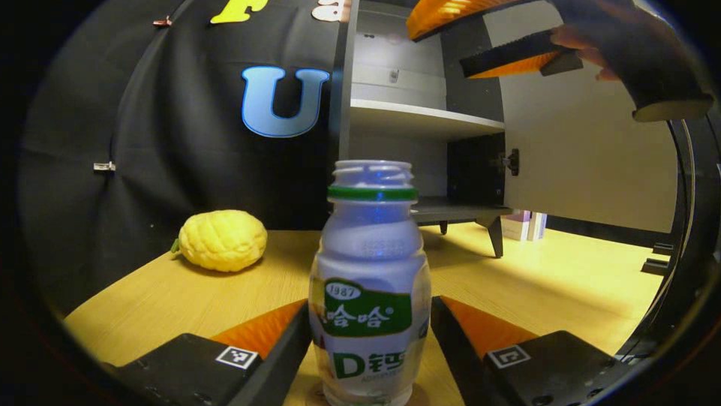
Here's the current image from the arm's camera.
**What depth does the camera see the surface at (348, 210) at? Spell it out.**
One hundred four millimetres.

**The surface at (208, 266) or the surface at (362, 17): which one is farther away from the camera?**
The surface at (362, 17).

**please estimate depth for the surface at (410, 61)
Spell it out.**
Six hundred forty-eight millimetres.

